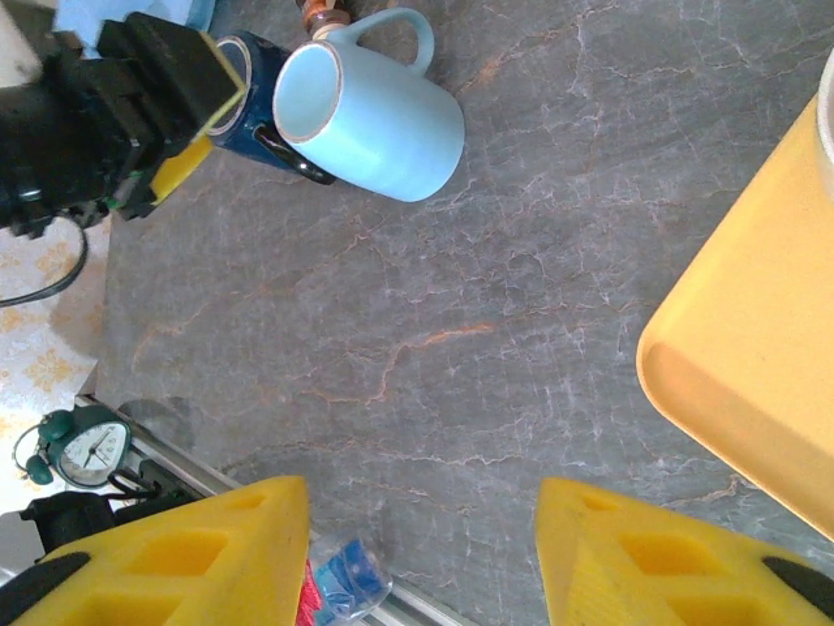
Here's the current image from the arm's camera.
**Which direction of camera yaw, right or left, would take the yellow tray @ (736,348) farther from the middle of the image?**
left

**If a tag for the gripper must sit beside it facing the dark blue mug @ (244,131), should it go on the gripper's left or right side?**
left

